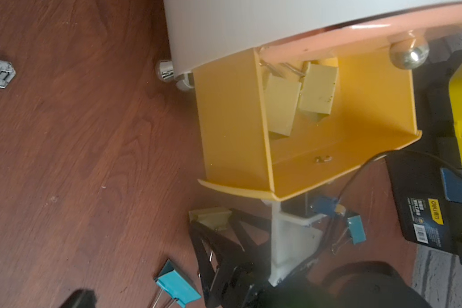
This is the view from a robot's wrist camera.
How far apart sideways are the gripper tips and the binder clip @ [172, 283], and in what direction?
Options: 31 millimetres to the right | 31 millimetres to the left

31 millimetres to the left

Does the TCP fall short of the binder clip @ [172, 283] after 200 millimetres along its heading?
Options: Yes | No

No

